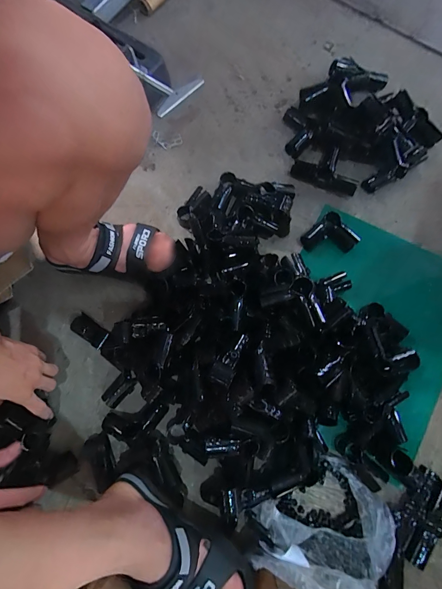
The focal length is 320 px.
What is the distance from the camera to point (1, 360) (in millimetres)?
423

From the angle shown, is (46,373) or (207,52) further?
(207,52)

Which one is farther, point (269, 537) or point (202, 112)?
point (202, 112)

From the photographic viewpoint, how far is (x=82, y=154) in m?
0.233

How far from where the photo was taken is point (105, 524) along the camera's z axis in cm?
39.1

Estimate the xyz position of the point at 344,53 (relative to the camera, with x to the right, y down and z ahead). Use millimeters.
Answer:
(277, -542, 722)

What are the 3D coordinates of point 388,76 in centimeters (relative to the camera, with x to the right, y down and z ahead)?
(35.4, -46.3, 67.9)

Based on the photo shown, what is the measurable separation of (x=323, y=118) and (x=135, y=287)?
0.514 meters

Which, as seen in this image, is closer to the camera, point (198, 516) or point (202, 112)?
point (198, 516)

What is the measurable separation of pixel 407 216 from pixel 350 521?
21.73 inches

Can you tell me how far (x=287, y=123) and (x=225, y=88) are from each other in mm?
164

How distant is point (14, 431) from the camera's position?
0.497m

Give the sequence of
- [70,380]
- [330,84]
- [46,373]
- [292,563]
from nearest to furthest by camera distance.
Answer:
[292,563]
[46,373]
[70,380]
[330,84]

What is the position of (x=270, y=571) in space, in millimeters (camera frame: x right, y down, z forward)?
(66, 369, 426)

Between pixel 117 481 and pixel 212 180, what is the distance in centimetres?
55.5

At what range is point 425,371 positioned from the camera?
56.4 cm

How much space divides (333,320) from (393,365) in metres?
0.126

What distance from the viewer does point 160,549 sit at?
40.1cm

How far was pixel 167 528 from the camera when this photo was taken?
1.425ft

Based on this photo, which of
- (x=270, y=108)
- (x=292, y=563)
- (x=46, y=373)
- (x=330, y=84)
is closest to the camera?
(x=292, y=563)

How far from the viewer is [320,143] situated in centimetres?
65.6

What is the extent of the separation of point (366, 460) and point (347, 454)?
0.035 metres

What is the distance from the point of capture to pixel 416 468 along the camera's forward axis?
0.509 meters
